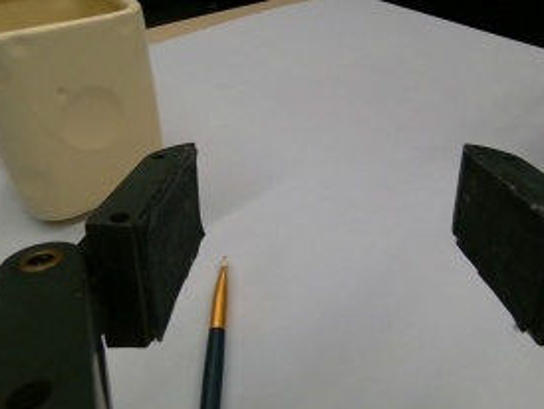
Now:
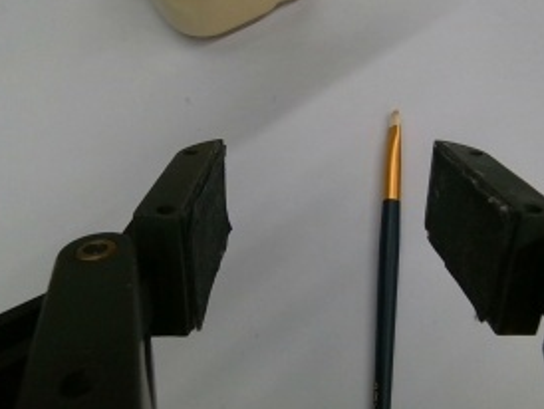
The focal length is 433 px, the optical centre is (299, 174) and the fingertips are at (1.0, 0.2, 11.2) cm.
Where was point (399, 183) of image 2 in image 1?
[224, 312]
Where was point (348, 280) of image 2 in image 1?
out of view
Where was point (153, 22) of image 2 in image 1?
[19, 217]
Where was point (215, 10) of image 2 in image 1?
[60, 195]
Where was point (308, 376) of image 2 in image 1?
out of view
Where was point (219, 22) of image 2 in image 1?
[66, 206]
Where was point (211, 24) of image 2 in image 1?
[59, 208]
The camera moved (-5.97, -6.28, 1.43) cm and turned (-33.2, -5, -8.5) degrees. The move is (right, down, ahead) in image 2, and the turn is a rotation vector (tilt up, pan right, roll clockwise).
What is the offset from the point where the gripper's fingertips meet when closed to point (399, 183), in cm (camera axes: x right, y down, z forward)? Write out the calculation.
Same point in image 1: (224, 312)
Lens distortion: small
Without the rotation = (224, 312) rotated by (33.2, 5, 8.5) degrees = (263, 45)
Parallax in y = 45 - 183 = -138 px
Pixels from centre = 45 - 174 = -129 px
Depth = (focal length × move down - pixels from centre × move ahead) / parallax = (433 × (-6.28) - (-129) × 1.43) / (-138) = (-2719.24 - (-184.47)) / (-138) = -2534.77 / (-138) = 18.4 cm
Right of the camera = (x - centre x) × depth / focal length = (399 - 299) × 18.4 / 433 = 4.2 cm
Down from the camera = (y - centre y) × depth / focal length = (183 - 174) × 18.4 / 433 = 0.4 cm
Offset = (right, down, depth) - fingertips = (4.2, 0.4, 18.4) - (1.0, 0.2, 11.2) = (3.2, 0.2, 7.2) cm
Between the fingers? no
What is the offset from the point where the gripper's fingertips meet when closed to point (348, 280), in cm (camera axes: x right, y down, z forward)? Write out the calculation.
Same point in image 1: out of view, so can't triangulate
Estimated depth ≈ 17.3 cm
Right of the camera = (x - centre x) × depth / focal length = (348 - 299) × 17.3 / 433 = 2.0 cm
Down from the camera = (y - centre y) × depth / focal length = (280 - 174) × 17.3 / 433 = 4.2 cm
Offset = (right, down, depth) - fingertips = (2.0, 4.2, 17.3) - (1.0, 0.2, 11.2) = (1.0, 4.0, 6.1) cm
Between the fingers? no
